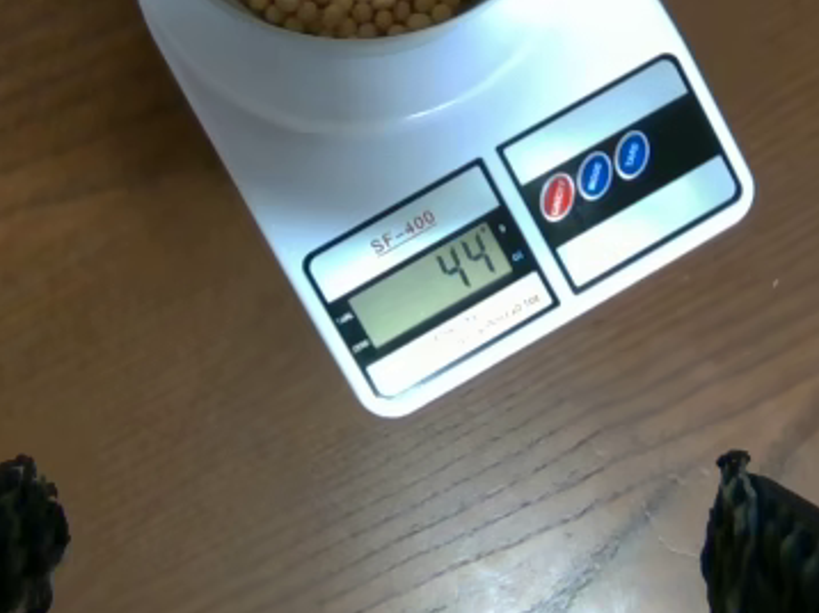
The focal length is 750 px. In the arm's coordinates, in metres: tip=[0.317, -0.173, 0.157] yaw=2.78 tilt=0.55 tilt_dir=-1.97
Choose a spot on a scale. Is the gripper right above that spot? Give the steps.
Scale: at (463, 218)
Where the gripper would land: (377, 399)
Error right in the picture ~ 0.027 m
Error up in the picture ~ 0.058 m
Picture right, in the arm's axes = (cos(yaw), sin(yaw)) = (cos(2.78), sin(2.78)) = (-0.935, 0.354)
Picture up, in the arm's axes = (-sin(yaw), cos(yaw)) = (-0.354, -0.935)
Move = error right * picture right + error up * picture up = 0.027 * (-0.935, 0.354) + 0.058 * (-0.354, -0.935) = (-0.046, -0.045) m
Goal = tip + move = (0.317, -0.173) + (-0.046, -0.045) = (0.271, -0.218) m
Length of the move = sqrt((-0.046)**2 + (-0.045)**2) = 0.064 m
Lined up (within 0.02 m)? 0.064 >= 0.02, so no
